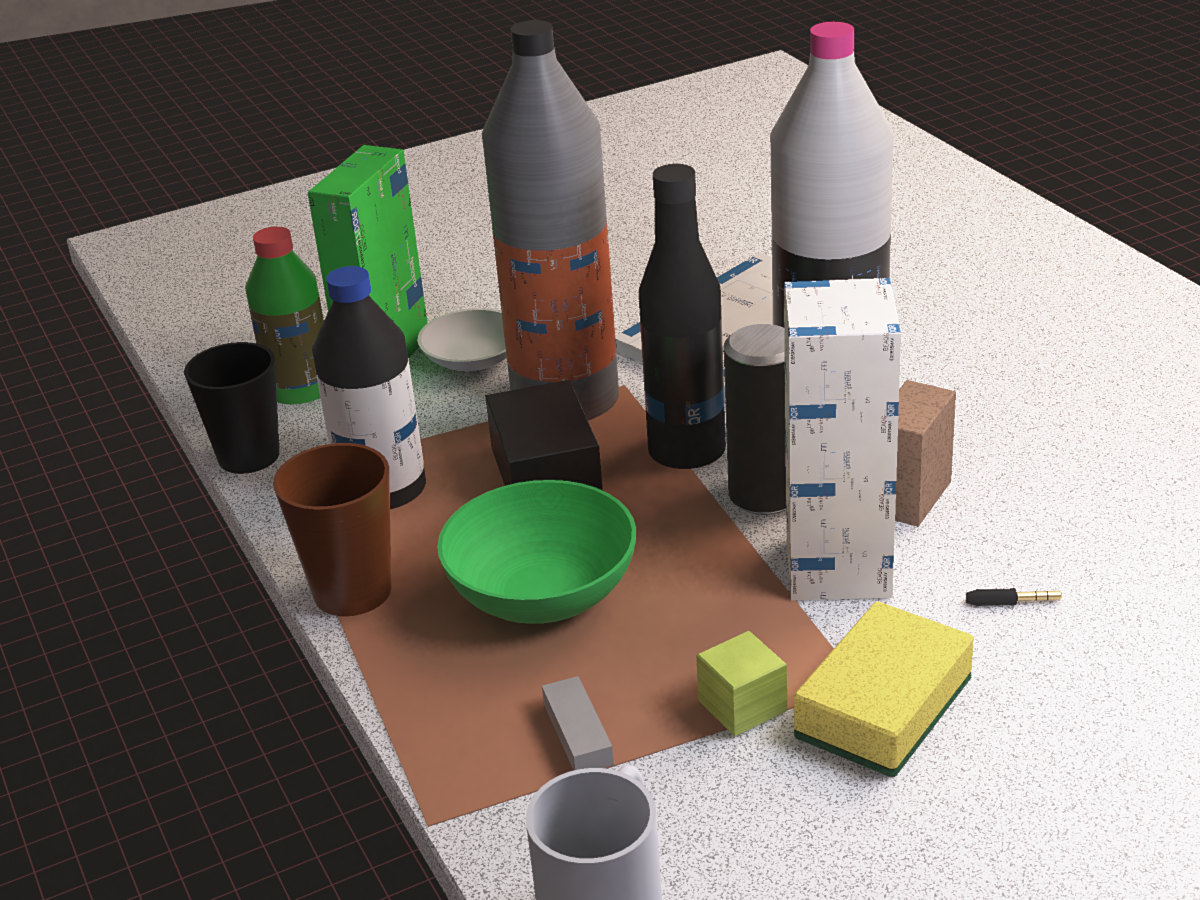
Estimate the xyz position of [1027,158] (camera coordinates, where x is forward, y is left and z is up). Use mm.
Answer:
(3301, -795, 542)

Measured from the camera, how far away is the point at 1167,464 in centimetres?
130.9

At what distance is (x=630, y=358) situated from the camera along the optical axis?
1.49 meters

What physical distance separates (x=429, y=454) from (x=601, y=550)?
0.21 m

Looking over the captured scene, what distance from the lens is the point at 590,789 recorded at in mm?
930

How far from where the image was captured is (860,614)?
119.0cm

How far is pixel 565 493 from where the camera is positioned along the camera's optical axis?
49.59 inches

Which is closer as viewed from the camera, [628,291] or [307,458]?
[307,458]

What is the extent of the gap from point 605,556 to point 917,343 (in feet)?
1.28

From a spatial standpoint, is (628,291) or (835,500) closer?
(835,500)

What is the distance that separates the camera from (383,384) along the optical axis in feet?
4.17

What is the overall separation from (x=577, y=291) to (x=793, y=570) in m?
0.29

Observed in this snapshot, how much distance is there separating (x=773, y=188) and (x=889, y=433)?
24.8 centimetres

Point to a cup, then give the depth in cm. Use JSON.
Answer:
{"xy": [239, 407], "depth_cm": 133.9}

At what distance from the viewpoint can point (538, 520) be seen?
1.26m

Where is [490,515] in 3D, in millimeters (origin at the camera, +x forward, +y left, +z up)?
(1256, 77, -46)

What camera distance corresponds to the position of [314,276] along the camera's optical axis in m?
1.43

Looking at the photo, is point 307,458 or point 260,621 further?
point 260,621
